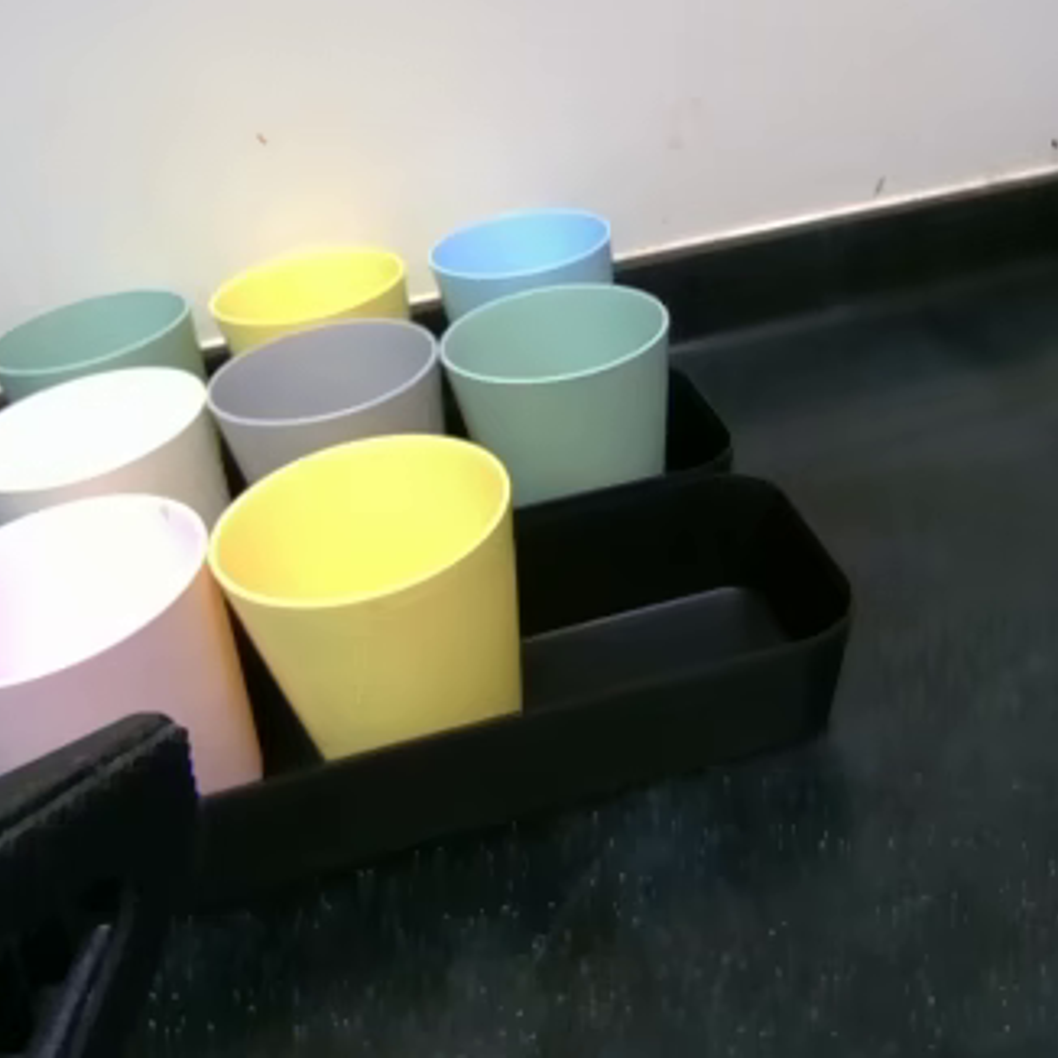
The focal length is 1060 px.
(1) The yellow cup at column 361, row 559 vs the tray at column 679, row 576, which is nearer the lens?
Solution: the yellow cup
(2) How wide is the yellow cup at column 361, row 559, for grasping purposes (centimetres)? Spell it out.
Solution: six centimetres
